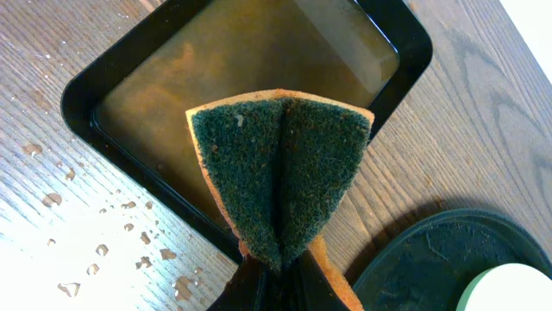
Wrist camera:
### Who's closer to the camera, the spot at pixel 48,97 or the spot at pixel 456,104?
spot at pixel 48,97

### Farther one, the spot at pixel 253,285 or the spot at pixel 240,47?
spot at pixel 240,47

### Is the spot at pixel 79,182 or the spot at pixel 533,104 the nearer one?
spot at pixel 79,182

